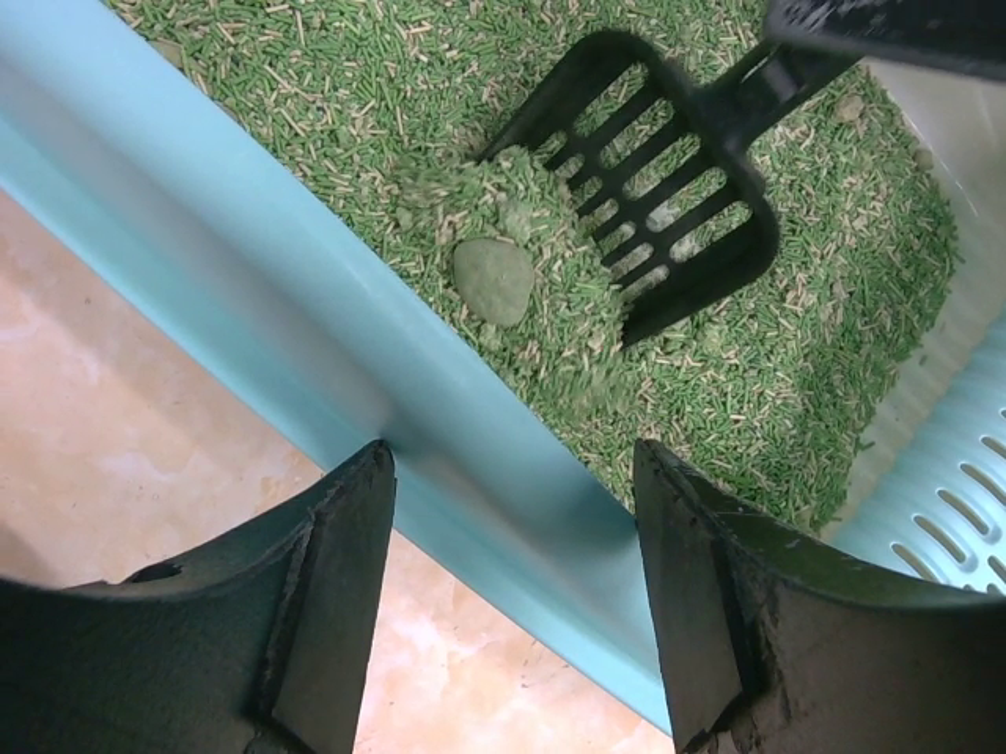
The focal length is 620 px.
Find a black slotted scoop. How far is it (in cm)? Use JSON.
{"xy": [728, 110], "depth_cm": 19.2}
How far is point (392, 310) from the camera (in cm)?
10.7
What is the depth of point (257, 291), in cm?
11.6
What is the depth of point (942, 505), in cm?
20.8
